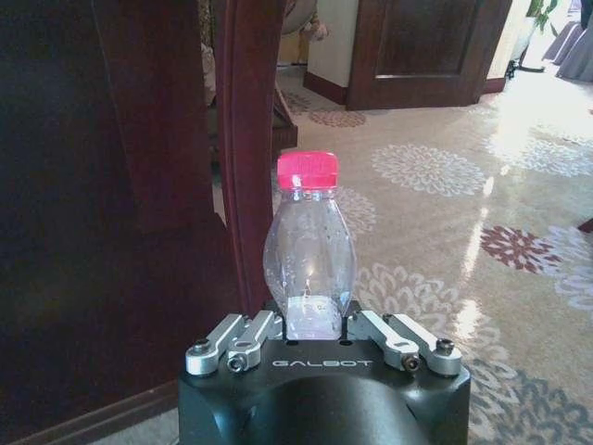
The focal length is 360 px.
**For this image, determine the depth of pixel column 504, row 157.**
Roughly 1549mm from the viewpoint.

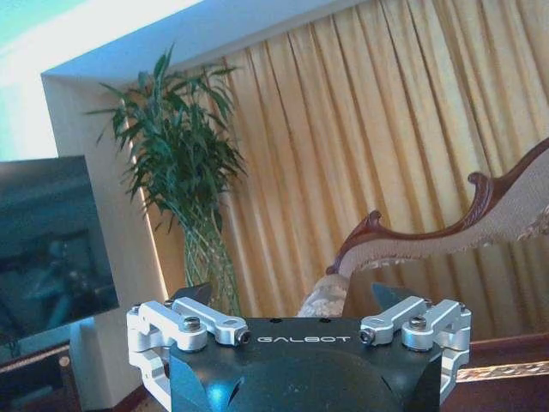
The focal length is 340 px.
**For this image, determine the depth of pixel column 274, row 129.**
Roughly 2582mm from the viewpoint.

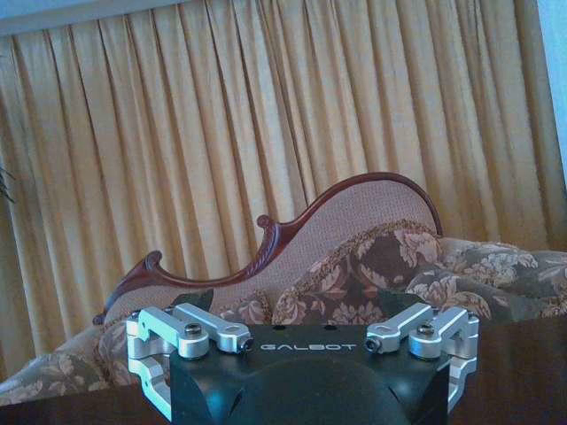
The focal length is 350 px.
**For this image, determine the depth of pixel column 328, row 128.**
Roughly 2187mm from the viewpoint.

